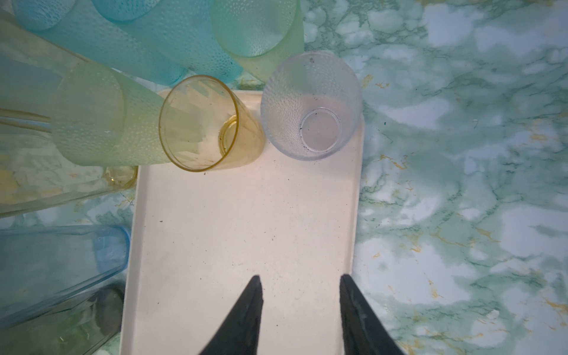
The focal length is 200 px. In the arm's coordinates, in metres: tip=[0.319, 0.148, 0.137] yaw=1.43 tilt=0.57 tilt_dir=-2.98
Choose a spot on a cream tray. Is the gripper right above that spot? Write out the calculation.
Cream tray: at (245, 222)
Where the gripper would land: (317, 230)
Error right in the picture ≈ -0.084 m
Error up in the picture ≈ 0.006 m
Picture right, in the arm's axes = (cos(yaw), sin(yaw)) = (cos(1.43), sin(1.43)) = (0.140, 0.990)
Picture up, in the arm's axes = (-sin(yaw), cos(yaw)) = (-0.990, 0.140)
Move = error right * picture right + error up * picture up = -0.084 * (0.140, 0.990) + 0.006 * (-0.990, 0.140) = (-0.018, -0.082) m
New position = tip + move = (0.319, 0.148) + (-0.018, -0.082) = (0.301, 0.066) m
Length of the move = sqrt((-0.018)^2 + (-0.082)^2) = 0.084 m
Lined up (within 0.02 m)? 0.084 >= 0.02, so no
